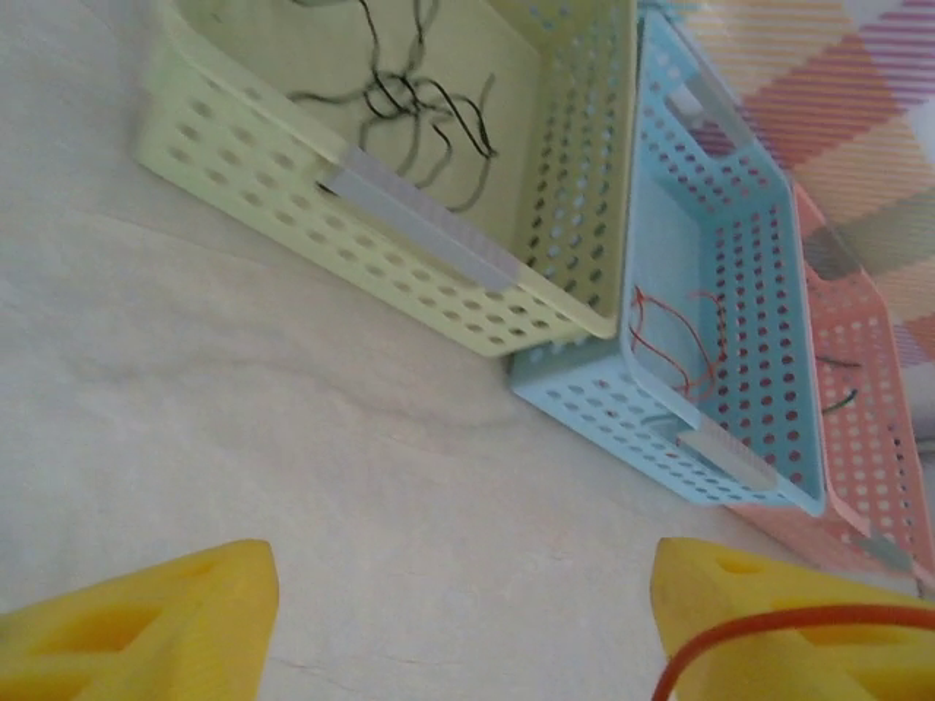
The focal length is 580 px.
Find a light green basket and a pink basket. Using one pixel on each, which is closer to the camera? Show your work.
Light green basket: at (517, 273), depth ≈ 22.1 cm
Pink basket: at (871, 529), depth ≈ 38.3 cm
Compare the depths: 22.1 < 38.3
Closer: light green basket
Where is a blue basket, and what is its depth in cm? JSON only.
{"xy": [748, 402], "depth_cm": 41.5}
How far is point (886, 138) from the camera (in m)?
0.477
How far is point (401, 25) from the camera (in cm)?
33.9
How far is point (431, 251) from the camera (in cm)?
21.0
